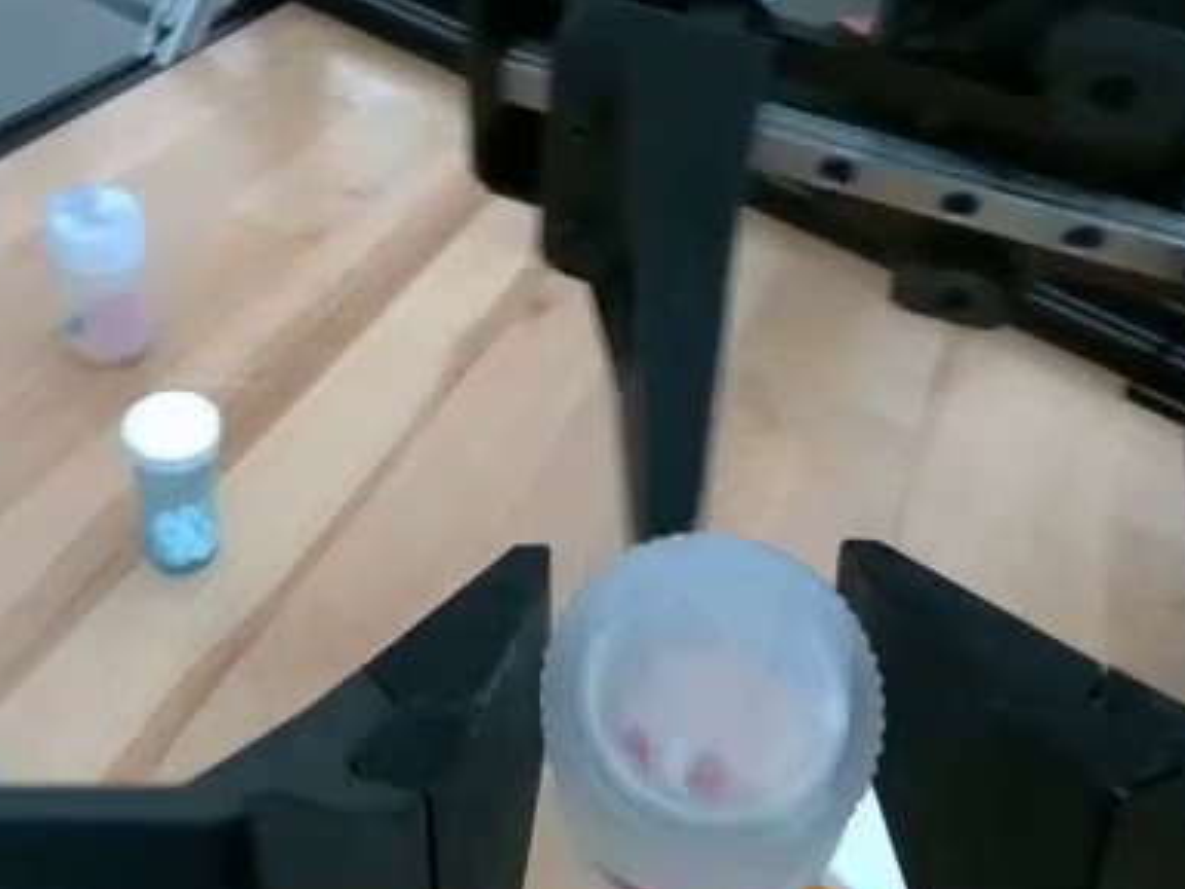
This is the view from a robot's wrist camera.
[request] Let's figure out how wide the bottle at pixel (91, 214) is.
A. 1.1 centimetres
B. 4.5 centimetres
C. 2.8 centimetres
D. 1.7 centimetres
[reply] C
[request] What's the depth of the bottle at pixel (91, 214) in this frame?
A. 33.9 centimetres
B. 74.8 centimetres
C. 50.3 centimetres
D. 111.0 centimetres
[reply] A
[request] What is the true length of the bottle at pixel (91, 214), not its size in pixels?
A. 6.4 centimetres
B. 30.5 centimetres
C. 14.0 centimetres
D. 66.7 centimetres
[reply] A
